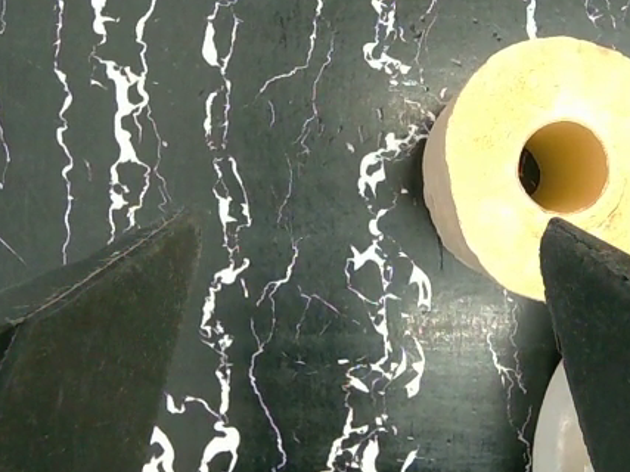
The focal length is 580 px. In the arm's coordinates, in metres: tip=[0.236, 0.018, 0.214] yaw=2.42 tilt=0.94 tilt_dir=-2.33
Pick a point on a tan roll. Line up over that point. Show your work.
Tan roll: pixel (562, 99)
Going straight down, the gripper lands at: (354, 208)
Offset right in the picture ≈ 0.087 m
Offset up in the picture ≈ 0.050 m
Picture right, in the arm's axes = (cos(yaw), sin(yaw)) = (cos(2.42), sin(2.42)) = (-0.751, 0.661)
Picture up, in the arm's axes = (-sin(yaw), cos(yaw)) = (-0.661, -0.751)
Move = offset right * picture right + offset up * picture up = 0.087 * (-0.751, 0.661) + 0.050 * (-0.661, -0.751) = (-0.098, 0.020) m
Target = tip + move = (0.236, 0.018) + (-0.098, 0.020) = (0.138, 0.038) m
Length of the move = sqrt((-0.098)^2 + 0.020^2) = 0.100 m
Lined up before the move (within 0.02 m)? 0.100 >= 0.02, so no
